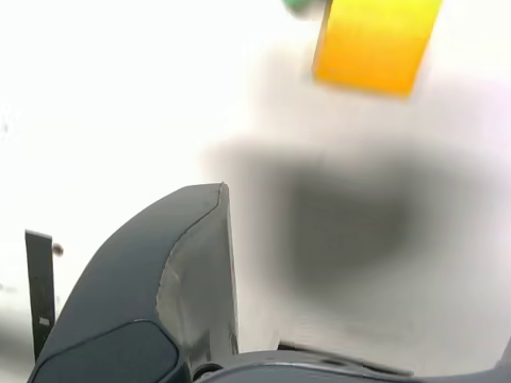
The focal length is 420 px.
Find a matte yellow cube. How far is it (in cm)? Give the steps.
Location: (377, 29)
Endpoints: (323, 25), (425, 46)
Size in pixels = sqrt((425 - 323)**2 + (46 - 25)**2) = 104 px
Actual size ~ 4.2 cm
Depth = focal length * actual size / size in pixels = 420 * 4.2 / 104 = 17.0 cm
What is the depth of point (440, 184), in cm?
22.7
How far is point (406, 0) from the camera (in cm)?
16.1
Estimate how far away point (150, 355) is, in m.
0.069
